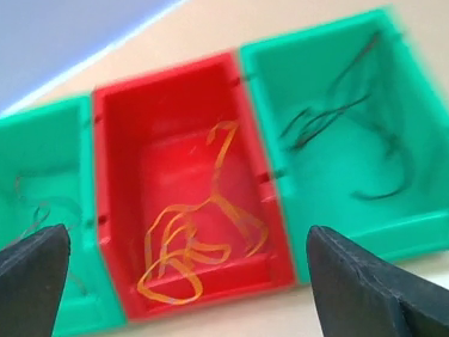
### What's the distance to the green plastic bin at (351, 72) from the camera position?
14.9 inches

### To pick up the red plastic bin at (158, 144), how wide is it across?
4.6 inches

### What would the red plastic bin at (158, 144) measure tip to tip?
7.2 inches

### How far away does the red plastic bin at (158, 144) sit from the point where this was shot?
16.9 inches

